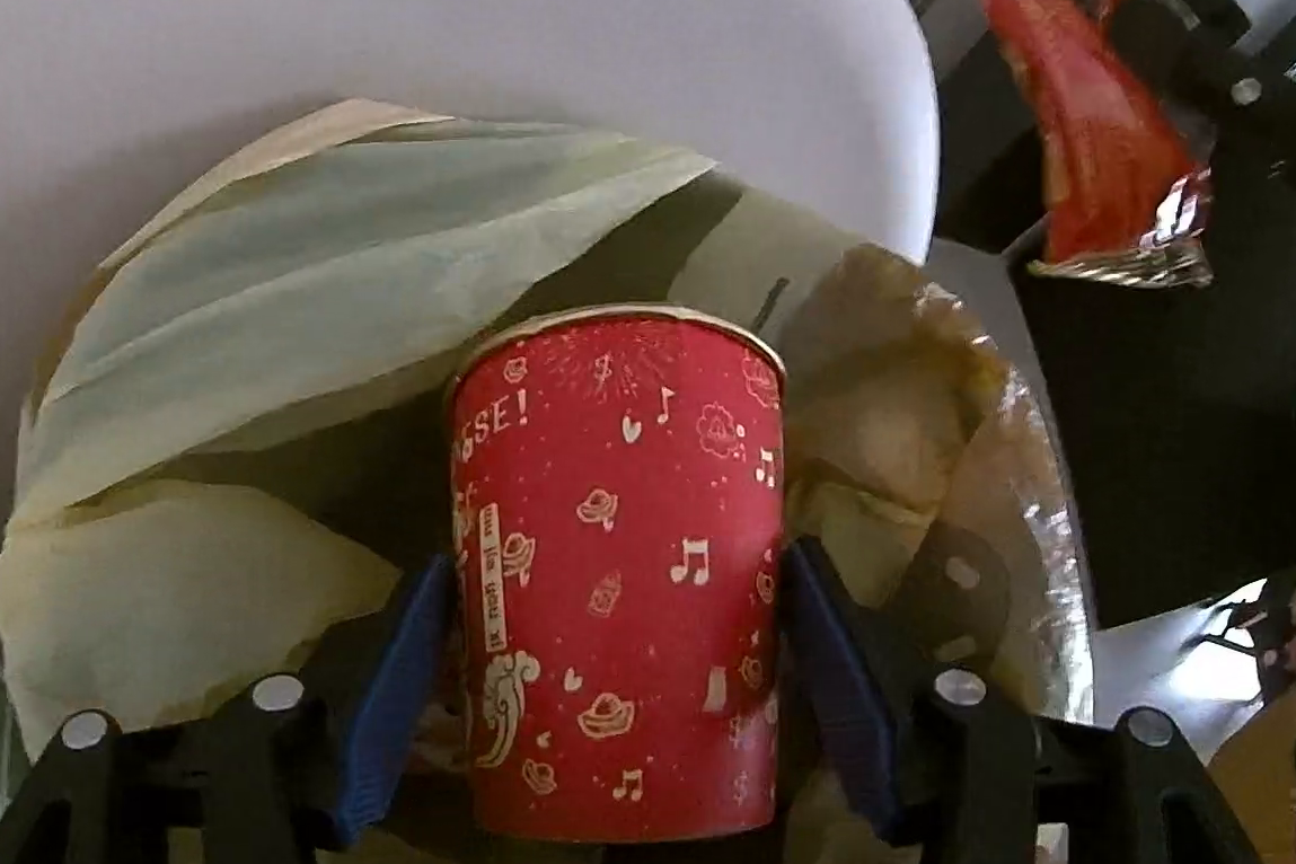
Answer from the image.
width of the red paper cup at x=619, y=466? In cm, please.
Around 5.1 cm, I'd say.
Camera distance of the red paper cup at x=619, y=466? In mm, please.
103 mm.
